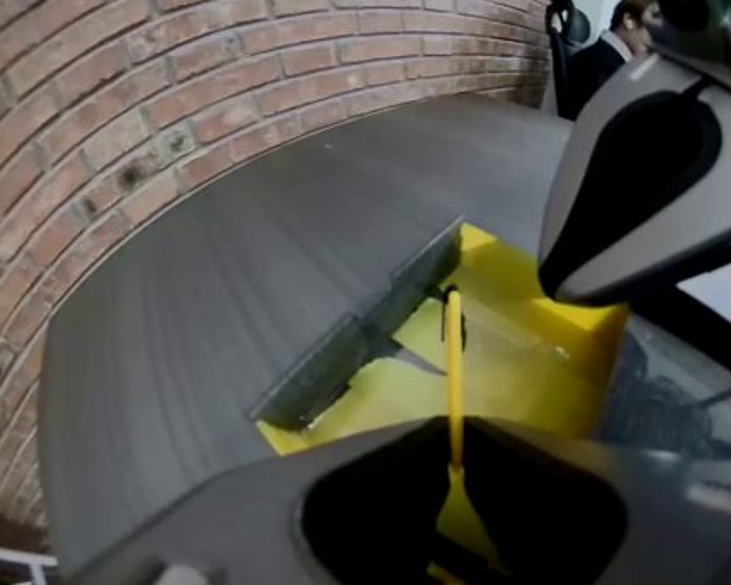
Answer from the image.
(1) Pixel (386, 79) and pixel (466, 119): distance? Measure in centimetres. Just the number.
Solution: 21.5
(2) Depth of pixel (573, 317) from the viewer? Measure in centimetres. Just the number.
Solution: 15.2
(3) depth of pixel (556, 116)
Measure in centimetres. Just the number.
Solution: 46.9
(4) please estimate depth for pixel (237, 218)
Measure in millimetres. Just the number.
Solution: 346
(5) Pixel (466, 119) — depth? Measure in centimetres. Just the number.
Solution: 46.2
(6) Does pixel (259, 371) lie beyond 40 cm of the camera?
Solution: No
